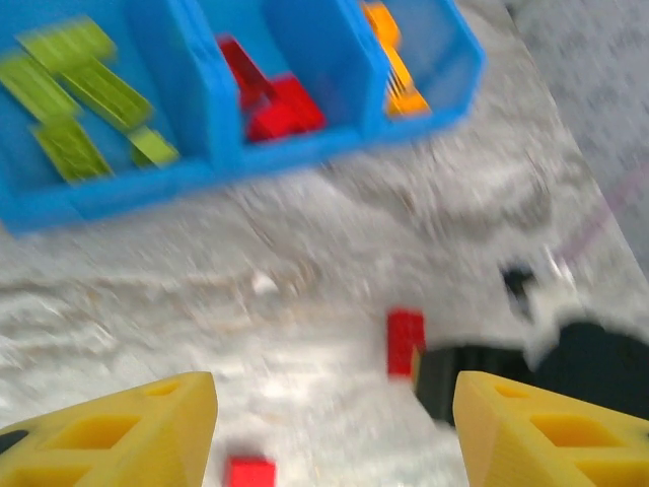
> For a grab at the centre of this view, which way would the grab be too far relative to the lime green brick @ (93,83), right or left?
right
> If this image were spun half a turn, would the gripper appear left of the lime green brick @ (93,83)?
yes
